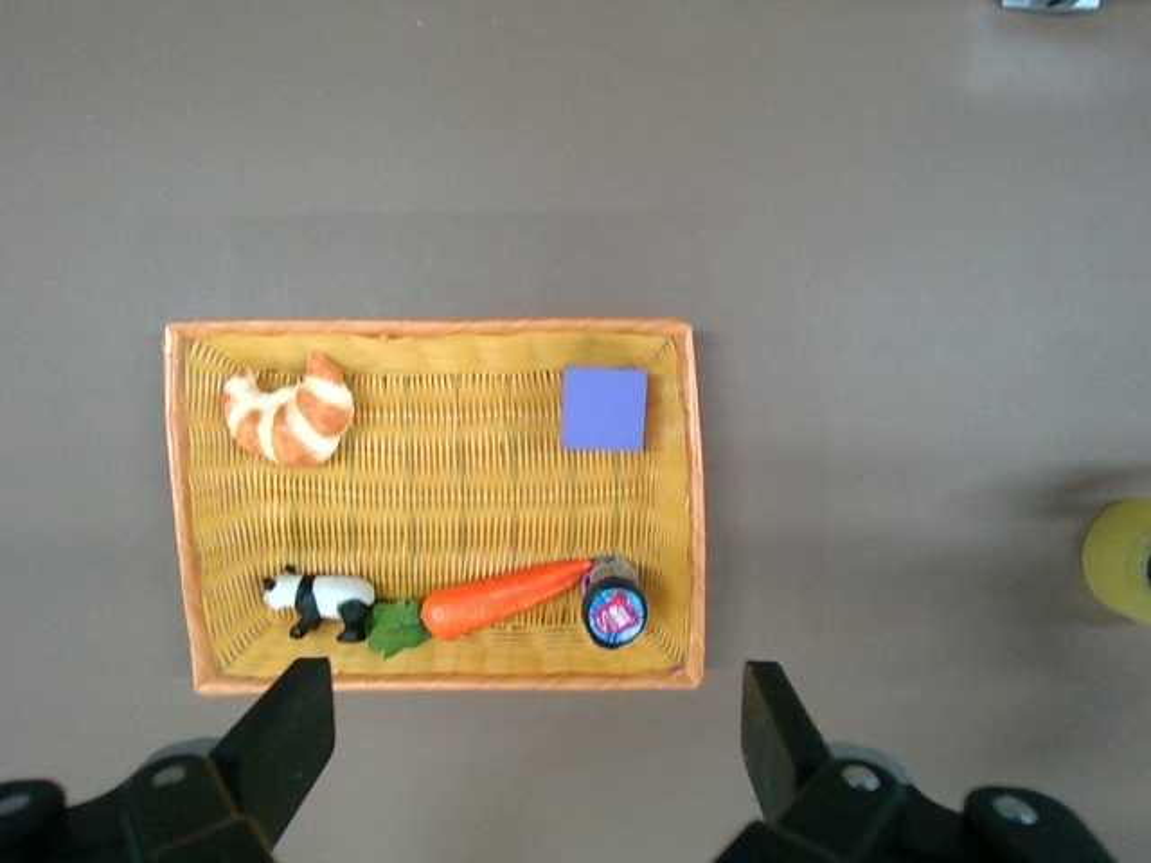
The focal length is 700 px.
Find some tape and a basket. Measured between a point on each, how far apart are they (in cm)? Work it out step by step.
Tape: pixel (1117, 549), depth: about 56.9 cm
Basket: pixel (450, 484), depth: about 58.3 cm
Offset in the image plane: about 55.4 cm
Depth offset = 58.3 - 56.9 = 1.4 cm
Straight-line distance = sqrt(offset in the image plane^2 + depth offset^2) = sqrt(55.4^2 + 1.4^2) = 55.4 cm
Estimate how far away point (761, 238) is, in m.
0.581
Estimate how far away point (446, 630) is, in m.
0.557
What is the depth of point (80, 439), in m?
0.578
